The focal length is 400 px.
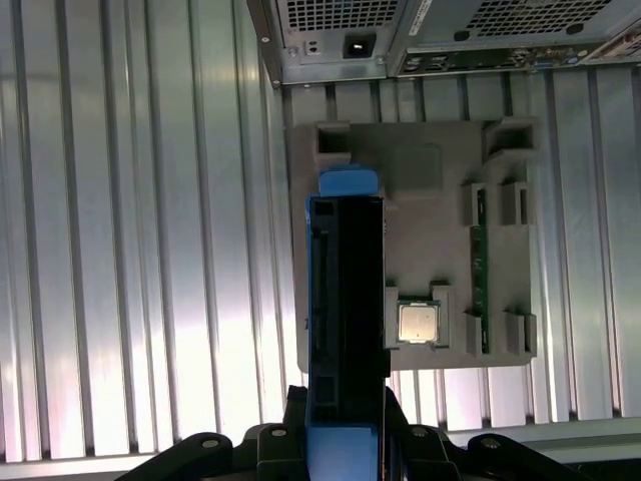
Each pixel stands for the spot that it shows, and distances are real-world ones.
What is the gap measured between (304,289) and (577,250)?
0.817 ft

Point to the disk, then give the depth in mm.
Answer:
[346, 301], 113 mm

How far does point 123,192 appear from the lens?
0.353m

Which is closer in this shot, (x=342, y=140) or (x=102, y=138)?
(x=342, y=140)

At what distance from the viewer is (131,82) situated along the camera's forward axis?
13.89 inches

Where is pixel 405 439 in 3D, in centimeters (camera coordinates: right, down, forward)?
(2.2, 5.1, 10.3)

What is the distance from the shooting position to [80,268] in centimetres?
35.3

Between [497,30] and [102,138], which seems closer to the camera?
[497,30]

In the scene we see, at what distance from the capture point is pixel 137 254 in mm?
353

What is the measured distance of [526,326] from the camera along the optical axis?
0.333 m

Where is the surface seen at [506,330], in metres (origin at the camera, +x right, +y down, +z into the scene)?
(0.162, 0.074, 0.344)

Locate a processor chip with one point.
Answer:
[418,323]

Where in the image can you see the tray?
[422,200]

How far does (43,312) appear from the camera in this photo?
1.160 ft

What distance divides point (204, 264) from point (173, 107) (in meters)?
0.143

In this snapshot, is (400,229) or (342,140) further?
(400,229)

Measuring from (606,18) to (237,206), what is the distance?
0.309 m

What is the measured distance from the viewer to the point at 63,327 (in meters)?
0.354

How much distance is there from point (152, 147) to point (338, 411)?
316 mm

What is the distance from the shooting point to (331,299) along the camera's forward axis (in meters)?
0.114
